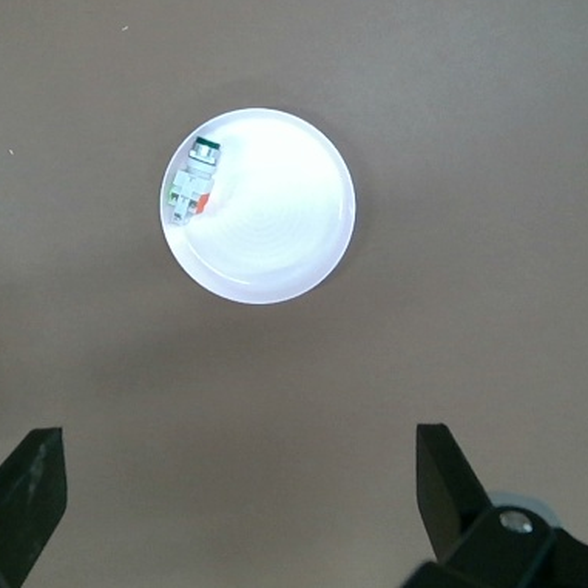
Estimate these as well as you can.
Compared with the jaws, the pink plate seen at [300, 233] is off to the right.
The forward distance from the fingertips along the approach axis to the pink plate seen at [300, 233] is 409 millimeters.
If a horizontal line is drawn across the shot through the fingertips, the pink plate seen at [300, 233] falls above it.
